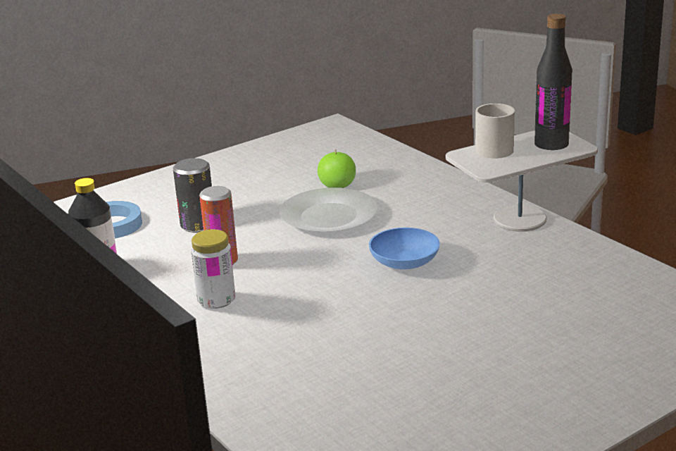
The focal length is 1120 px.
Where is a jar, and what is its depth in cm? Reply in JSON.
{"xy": [213, 268], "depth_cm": 176.0}
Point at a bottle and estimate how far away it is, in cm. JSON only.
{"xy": [553, 89], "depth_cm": 191.0}
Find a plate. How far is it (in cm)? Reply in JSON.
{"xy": [328, 209], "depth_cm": 209.0}
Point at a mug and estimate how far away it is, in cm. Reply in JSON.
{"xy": [494, 130], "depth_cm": 191.8}
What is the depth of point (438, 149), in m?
4.66
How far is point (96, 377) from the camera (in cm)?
117.8
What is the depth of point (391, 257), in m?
1.91
